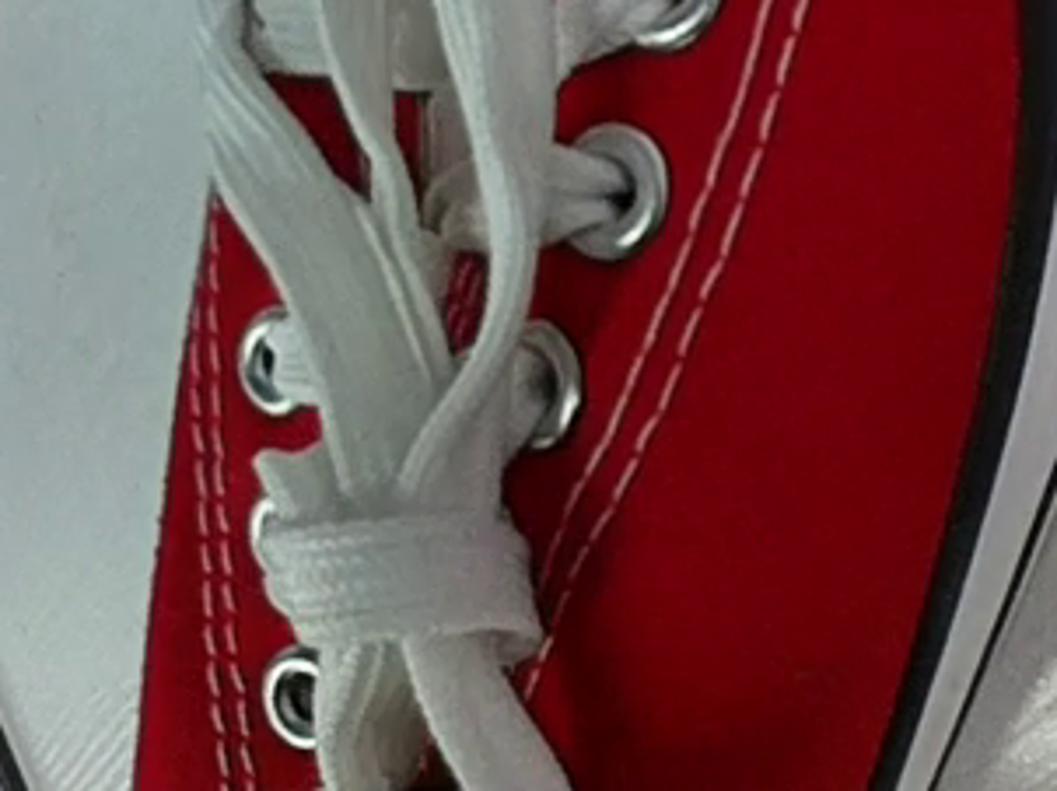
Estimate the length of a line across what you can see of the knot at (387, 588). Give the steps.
Actual size ≈ 1.9 cm
Edges: (267, 588), (530, 588)
Size in pixels = 530 − 267 = 263 px
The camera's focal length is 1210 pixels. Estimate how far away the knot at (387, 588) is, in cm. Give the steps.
Distance = focal length × actual size / size in pixels = 1210 × 1.9 / 263 = 8.7 cm
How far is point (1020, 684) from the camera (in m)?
0.101
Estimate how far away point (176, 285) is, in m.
0.206
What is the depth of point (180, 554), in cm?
11.2
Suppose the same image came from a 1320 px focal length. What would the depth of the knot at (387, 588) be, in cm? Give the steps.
Distance = focal length × actual size / size in pixels = 1320 × 1.9 / 263 = 9.5 cm
